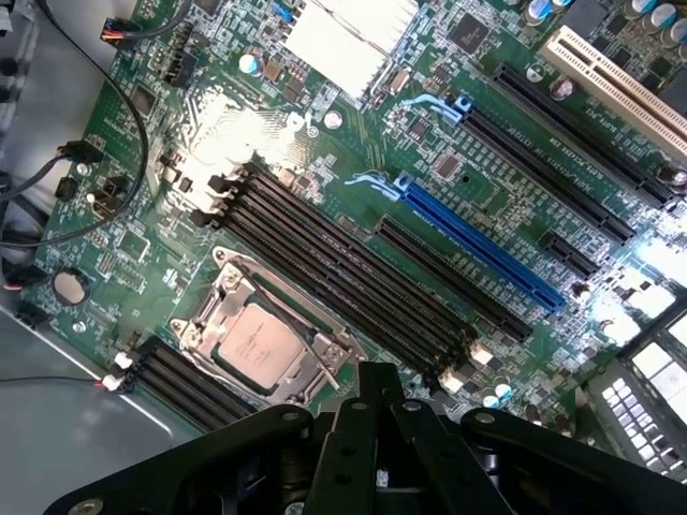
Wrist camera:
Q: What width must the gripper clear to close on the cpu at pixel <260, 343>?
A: 38 mm
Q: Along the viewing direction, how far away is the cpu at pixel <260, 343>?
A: 232 mm
